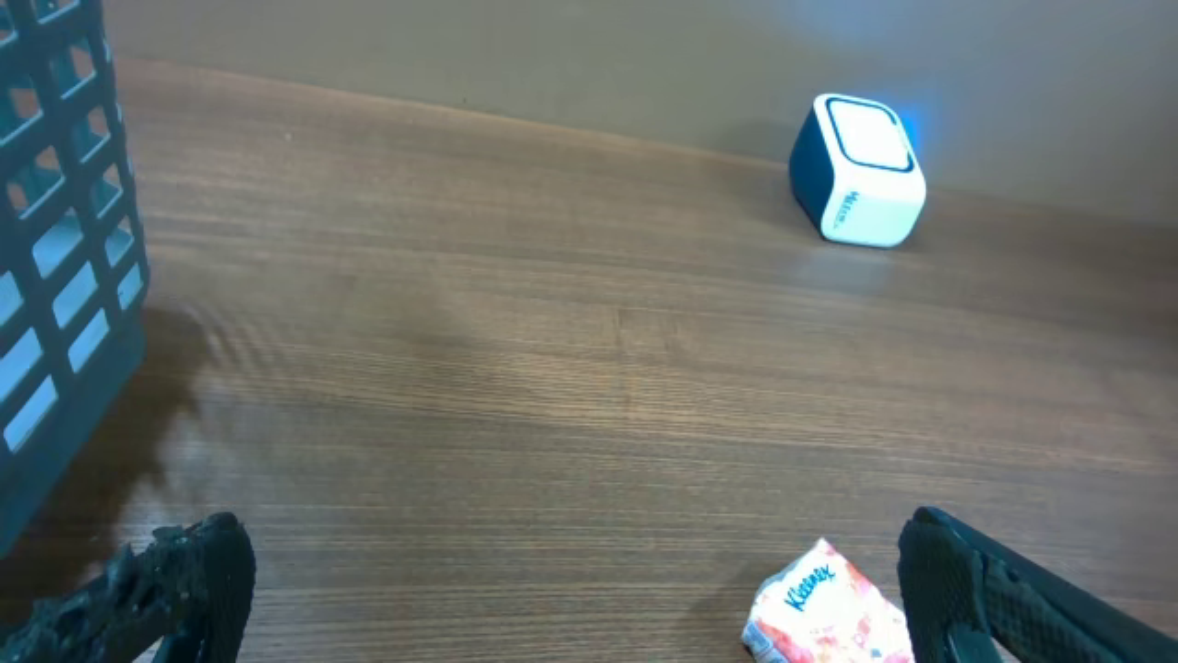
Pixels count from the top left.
If the picture loses rows of pixels from its top, does the tissue pack outlast the scanner?
Yes.

For someone standing behind the camera and looking the same way, is the scanner to their right or left?
Right.

Does a rightward nudge carry the scanner away from the centre or toward the centre of the image?
Away from the centre.

If the left and right halves of the photo were swapped, would the tissue pack end up in the right half?
No.

